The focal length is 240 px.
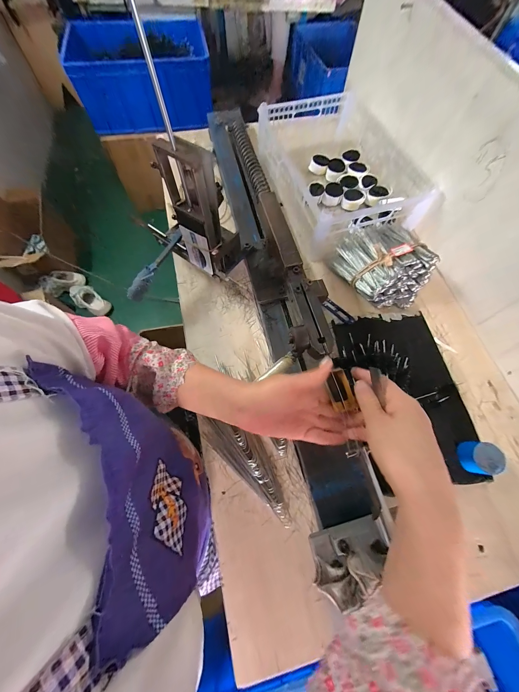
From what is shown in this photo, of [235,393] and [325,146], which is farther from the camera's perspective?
[325,146]

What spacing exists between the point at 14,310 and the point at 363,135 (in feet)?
2.678

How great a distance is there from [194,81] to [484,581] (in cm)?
186.0

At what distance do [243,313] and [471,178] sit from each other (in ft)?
1.603

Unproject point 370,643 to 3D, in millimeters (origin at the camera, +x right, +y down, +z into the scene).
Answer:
(75, 200, 158)

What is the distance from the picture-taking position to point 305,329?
1.040ft

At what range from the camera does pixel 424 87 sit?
1.571 feet

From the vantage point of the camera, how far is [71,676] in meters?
0.118

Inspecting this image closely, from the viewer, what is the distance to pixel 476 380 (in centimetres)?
46.1

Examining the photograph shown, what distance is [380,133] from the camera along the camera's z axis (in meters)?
0.552

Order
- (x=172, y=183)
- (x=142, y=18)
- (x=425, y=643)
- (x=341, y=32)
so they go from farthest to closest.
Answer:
(x=341, y=32), (x=142, y=18), (x=172, y=183), (x=425, y=643)

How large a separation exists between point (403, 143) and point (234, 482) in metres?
0.823

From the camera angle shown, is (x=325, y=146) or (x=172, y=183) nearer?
(x=172, y=183)

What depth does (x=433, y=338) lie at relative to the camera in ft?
1.602

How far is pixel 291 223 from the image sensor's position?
0.576 meters

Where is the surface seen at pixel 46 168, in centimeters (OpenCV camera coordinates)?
(-130.7, -108.8, 144.5)

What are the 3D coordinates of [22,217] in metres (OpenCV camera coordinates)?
(-1.305, -0.705, 1.297)

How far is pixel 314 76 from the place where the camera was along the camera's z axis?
1.324 m

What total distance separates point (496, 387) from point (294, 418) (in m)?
0.451

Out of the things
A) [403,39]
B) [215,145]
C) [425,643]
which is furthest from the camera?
[215,145]

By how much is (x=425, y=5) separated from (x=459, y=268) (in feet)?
1.568

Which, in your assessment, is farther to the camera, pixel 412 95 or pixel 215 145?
pixel 215 145

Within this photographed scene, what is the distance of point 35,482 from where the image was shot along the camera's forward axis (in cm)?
14.2
